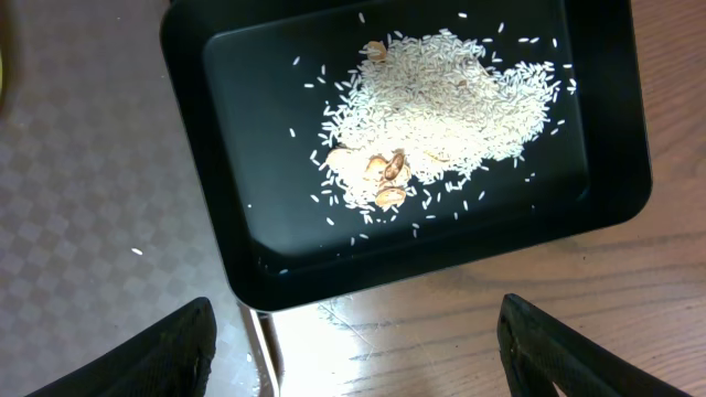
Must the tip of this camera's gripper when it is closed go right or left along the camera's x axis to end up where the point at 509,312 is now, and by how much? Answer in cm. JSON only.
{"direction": "right", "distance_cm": 4.0}

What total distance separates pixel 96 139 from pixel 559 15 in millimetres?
326

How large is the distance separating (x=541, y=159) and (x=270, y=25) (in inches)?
8.28

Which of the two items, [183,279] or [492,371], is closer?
[183,279]

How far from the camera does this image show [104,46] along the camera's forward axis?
227 millimetres

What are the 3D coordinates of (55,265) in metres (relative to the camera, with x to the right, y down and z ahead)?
(-0.198, 0.046, 0.239)

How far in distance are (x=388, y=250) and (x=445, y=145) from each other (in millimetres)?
84

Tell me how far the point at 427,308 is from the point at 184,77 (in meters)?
0.23

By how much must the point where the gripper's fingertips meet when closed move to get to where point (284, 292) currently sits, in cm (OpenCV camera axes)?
(-4.3, 2.8, 13.9)

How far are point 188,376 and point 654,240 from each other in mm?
338

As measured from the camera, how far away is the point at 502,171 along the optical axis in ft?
0.84

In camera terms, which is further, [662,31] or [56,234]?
[662,31]

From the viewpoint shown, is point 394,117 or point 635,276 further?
point 635,276

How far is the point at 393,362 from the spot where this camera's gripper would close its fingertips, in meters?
0.20

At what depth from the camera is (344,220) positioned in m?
0.25

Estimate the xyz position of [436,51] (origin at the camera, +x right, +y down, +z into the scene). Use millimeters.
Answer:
(59, -99, 242)

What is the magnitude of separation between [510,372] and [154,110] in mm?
244

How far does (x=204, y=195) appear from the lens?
206mm

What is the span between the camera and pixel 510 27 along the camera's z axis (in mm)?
246

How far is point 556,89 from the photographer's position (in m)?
0.25

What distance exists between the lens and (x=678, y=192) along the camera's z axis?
0.901 ft

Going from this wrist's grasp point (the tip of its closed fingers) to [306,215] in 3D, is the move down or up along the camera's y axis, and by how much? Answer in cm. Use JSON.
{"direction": "up", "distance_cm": 2.2}

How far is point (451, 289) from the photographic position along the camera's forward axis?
26.7cm

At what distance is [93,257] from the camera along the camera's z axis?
0.24 meters

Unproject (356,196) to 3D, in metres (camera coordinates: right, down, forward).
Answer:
(0.005, 0.000, 0.250)
